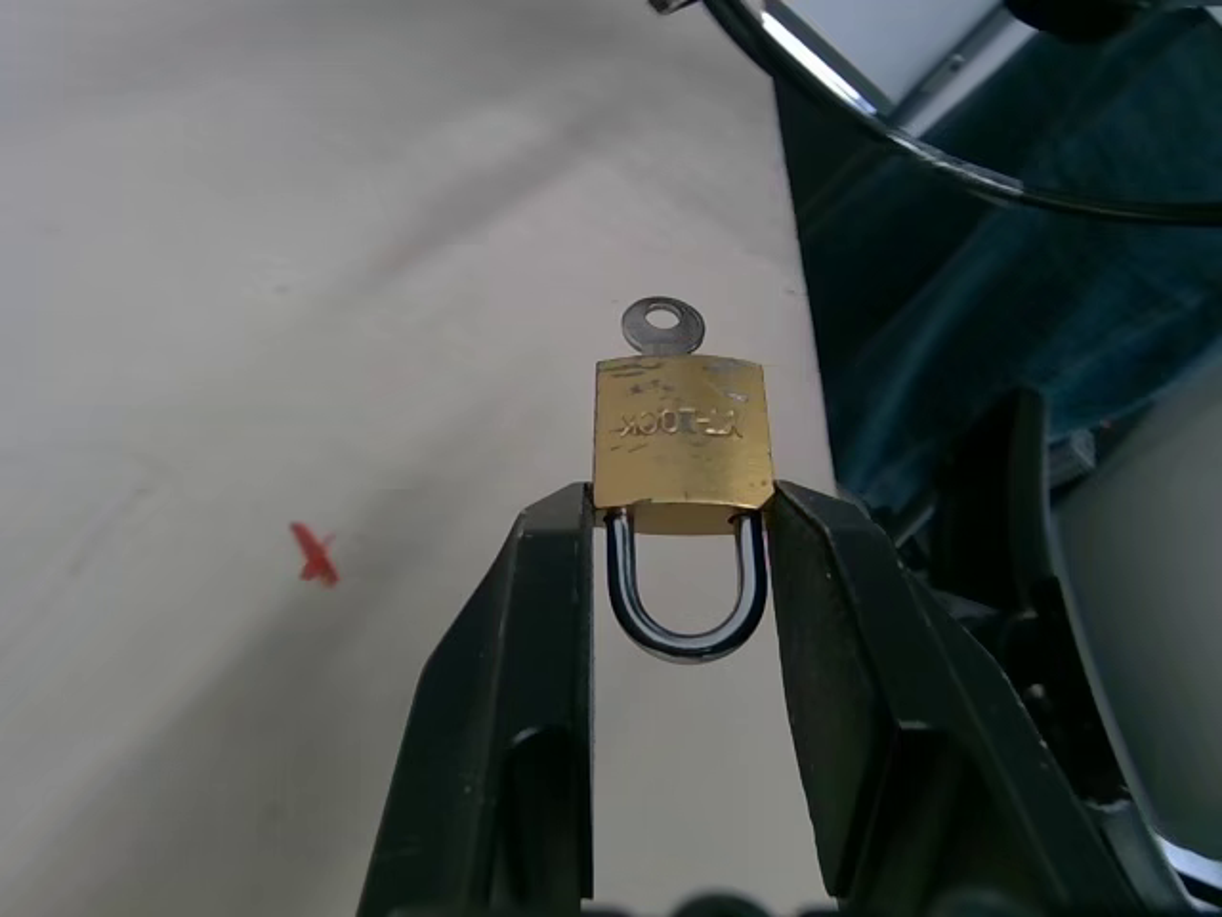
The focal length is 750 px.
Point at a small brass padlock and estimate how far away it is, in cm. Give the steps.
Pixel: (680, 419)
Endpoints: (594, 479), (772, 479)
Apparent span = 772 − 594 = 178 px
True span ≈ 2.2 cm
Depth = focal length × true span / apparent span = 750 × 2.2 / 178 = 9.3 cm
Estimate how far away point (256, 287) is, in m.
0.184
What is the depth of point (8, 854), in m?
0.115
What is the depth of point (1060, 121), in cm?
56.5
